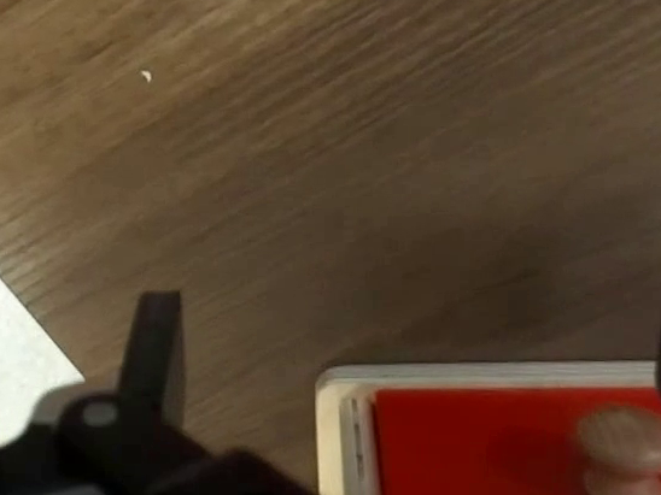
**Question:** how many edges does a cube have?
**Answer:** a cube has 12 edges.

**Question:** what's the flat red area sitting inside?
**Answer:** a pale cream border

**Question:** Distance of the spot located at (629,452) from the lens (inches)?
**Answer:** Its depth is about 8.1 inches.

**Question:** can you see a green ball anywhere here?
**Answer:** no, there's no green ball in view.

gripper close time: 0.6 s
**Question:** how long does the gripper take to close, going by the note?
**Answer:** the note says it takes 0.6 s to close.

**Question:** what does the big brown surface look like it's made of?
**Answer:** it looks like wood, or something with a wood-grain finish.

